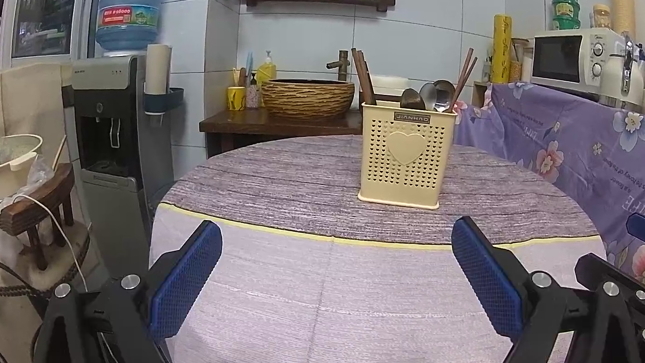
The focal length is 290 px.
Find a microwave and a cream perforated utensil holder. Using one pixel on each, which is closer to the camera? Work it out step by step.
Microwave: pixel (570, 60), depth ≈ 80.7 cm
Cream perforated utensil holder: pixel (404, 144), depth ≈ 41.5 cm
Depths: 41.5 < 80.7
Answer: cream perforated utensil holder
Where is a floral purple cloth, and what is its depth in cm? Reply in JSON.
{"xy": [578, 138], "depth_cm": 67.2}
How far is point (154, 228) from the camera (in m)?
0.315
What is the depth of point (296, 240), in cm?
33.7
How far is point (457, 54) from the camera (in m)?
1.422
